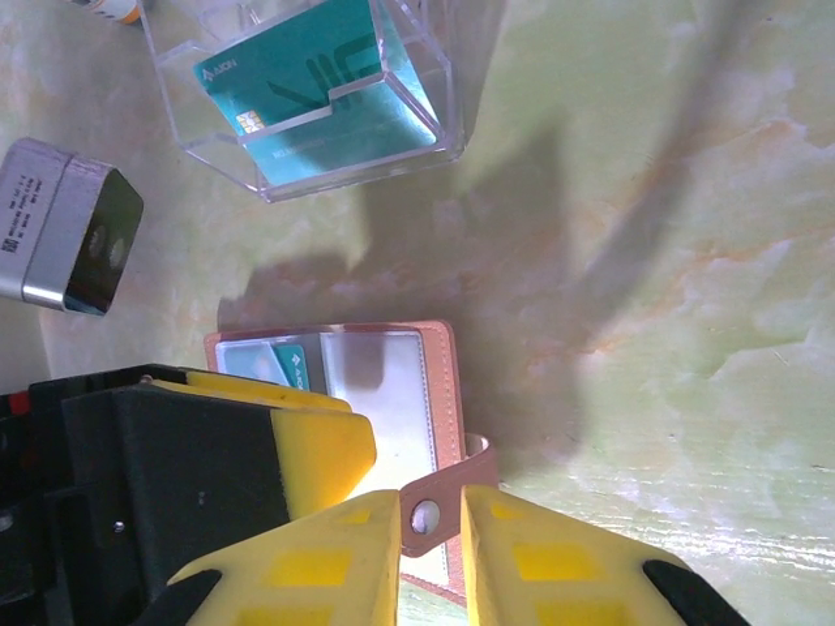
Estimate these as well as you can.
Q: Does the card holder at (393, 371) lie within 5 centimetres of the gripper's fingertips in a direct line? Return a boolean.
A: False
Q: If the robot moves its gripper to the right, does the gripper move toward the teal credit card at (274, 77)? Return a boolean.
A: False
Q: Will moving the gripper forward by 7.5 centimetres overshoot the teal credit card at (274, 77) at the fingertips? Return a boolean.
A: False
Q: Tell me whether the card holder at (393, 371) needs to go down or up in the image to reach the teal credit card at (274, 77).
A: Up
